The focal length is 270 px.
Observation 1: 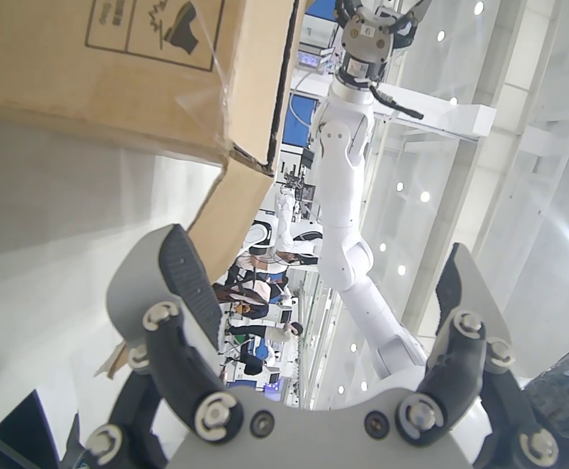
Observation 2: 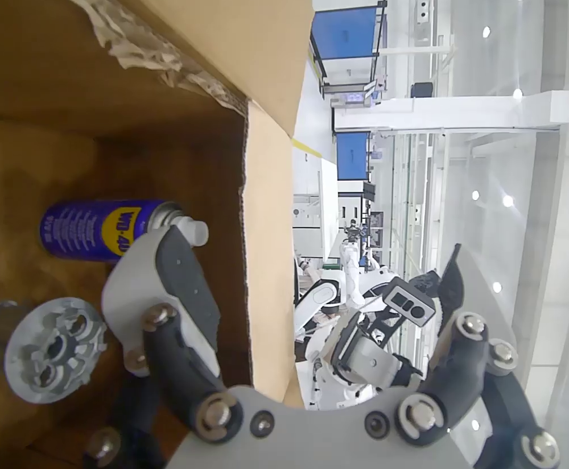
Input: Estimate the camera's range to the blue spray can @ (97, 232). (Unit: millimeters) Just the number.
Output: 190
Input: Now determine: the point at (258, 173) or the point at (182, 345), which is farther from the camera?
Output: point at (258, 173)
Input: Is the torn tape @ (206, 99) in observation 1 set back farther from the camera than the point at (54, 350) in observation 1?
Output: no
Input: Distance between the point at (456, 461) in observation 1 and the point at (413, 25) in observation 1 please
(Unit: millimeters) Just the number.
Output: 441
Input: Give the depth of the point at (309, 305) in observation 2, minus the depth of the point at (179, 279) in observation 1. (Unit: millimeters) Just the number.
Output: 1909
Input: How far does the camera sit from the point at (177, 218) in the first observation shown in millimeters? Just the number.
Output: 518
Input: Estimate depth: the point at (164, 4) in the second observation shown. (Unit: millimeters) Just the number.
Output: 88
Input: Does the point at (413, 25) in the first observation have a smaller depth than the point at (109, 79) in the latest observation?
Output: no
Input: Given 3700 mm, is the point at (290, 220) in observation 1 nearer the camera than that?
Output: yes
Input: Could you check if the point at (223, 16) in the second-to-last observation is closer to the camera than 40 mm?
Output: no
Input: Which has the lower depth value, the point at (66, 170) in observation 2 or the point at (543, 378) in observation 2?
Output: point at (66, 170) in observation 2
